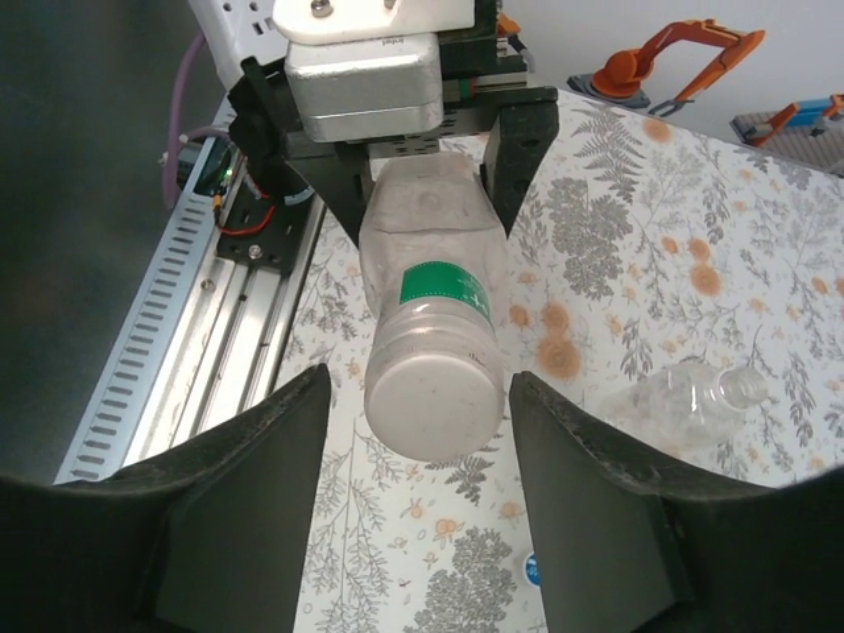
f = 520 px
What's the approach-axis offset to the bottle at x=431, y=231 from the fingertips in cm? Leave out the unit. 7.3
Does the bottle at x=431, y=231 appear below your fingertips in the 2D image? no
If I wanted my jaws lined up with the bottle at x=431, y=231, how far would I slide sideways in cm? right by 0.4
